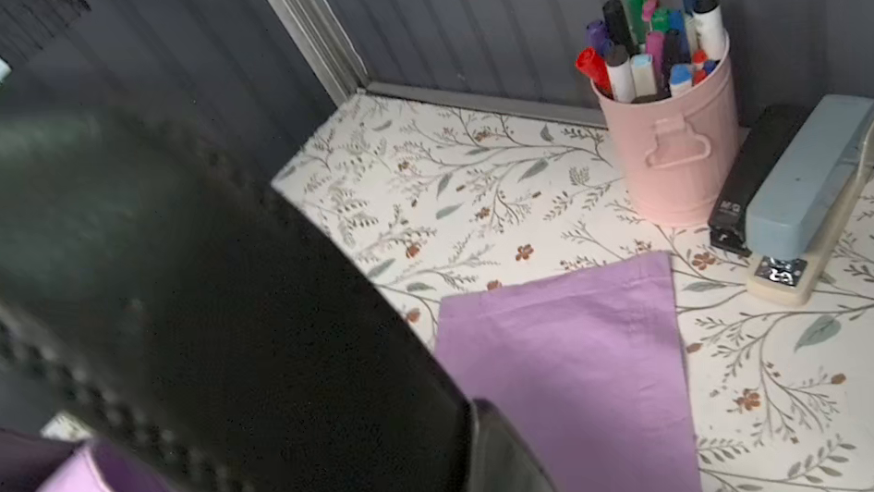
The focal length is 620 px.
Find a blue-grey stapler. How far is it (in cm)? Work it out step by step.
Pixel: (795, 216)
Endpoints: (757, 294), (856, 96)
Span in the image = sqrt((856 - 757)^2 + (294 - 96)^2) = 221 px
Real span ≈ 14.2 cm
Distance = focal length * real span / span in the image = 620 * 14.2 / 221 = 39.8 cm
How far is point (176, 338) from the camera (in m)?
0.070
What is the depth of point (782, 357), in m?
0.384
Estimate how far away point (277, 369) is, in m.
0.077
